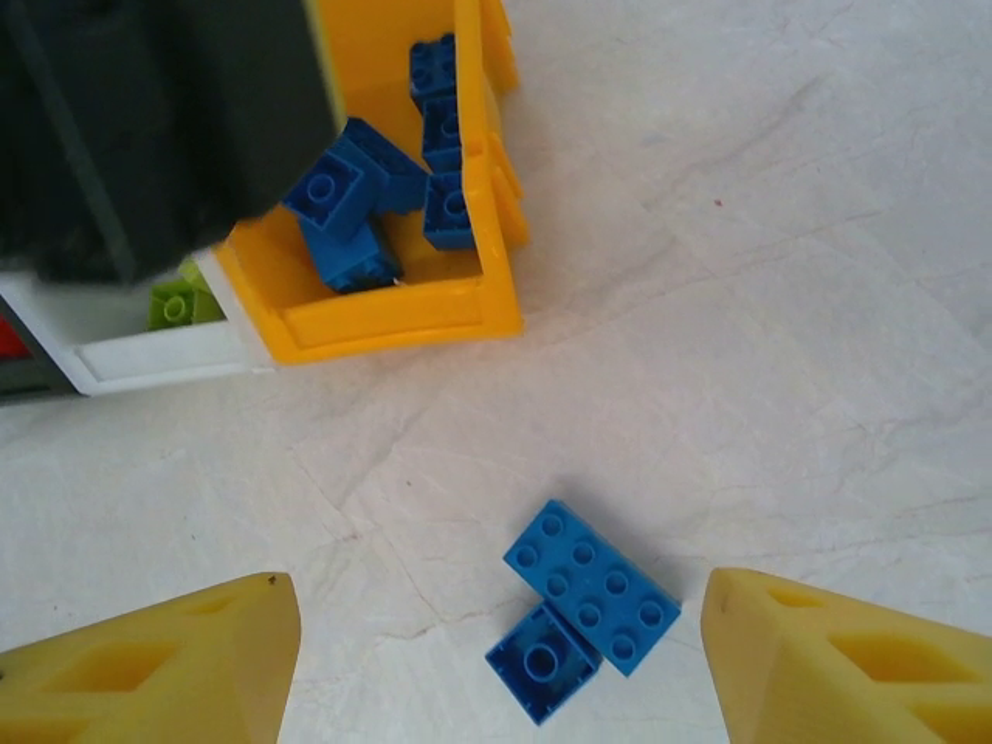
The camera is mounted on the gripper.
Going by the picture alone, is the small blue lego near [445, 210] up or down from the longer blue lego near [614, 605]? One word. Up
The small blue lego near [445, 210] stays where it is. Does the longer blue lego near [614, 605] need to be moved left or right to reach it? Left
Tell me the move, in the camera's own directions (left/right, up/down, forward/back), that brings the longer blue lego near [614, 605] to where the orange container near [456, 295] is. Left by 2.4 inches, up by 4.7 inches and forward by 0.8 inches
